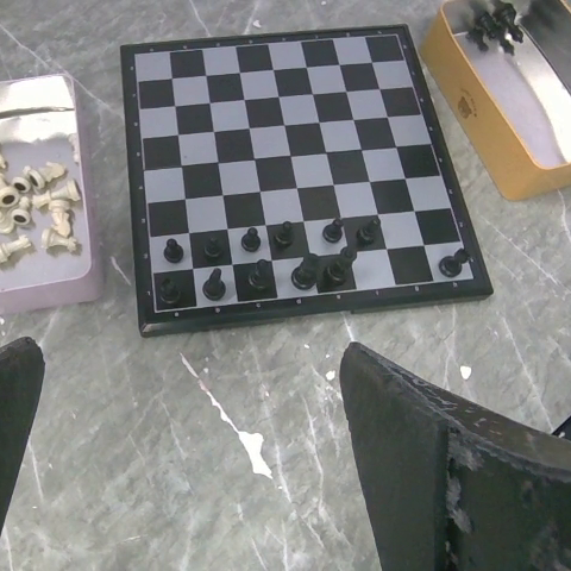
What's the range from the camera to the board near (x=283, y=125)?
Looks like 45.7 centimeters.
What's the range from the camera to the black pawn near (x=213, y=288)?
Looks like 39.3 centimeters.
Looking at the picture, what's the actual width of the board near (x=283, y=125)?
It measures about 27.8 centimeters.
